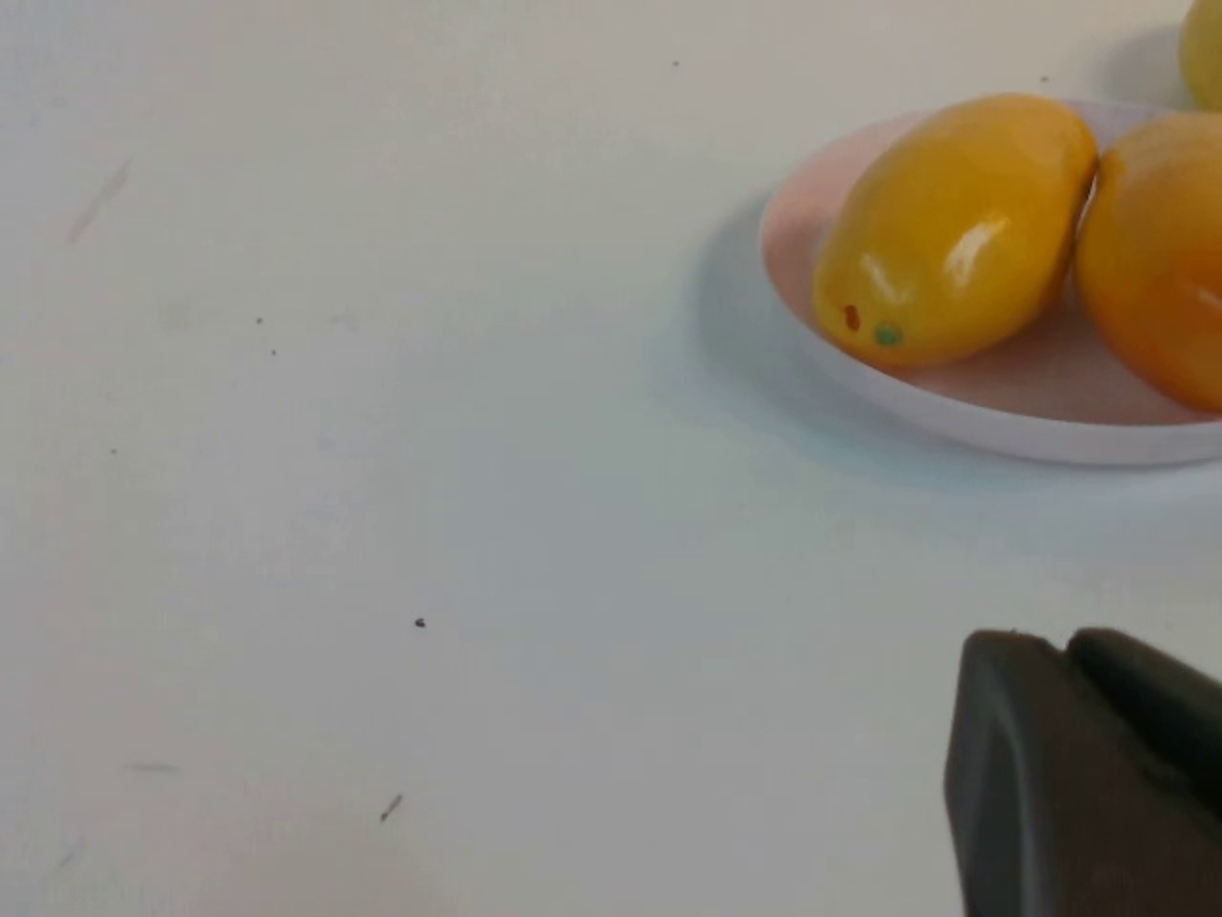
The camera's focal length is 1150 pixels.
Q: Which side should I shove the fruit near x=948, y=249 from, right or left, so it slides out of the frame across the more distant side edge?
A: right
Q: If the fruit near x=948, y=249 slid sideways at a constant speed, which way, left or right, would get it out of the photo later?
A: left
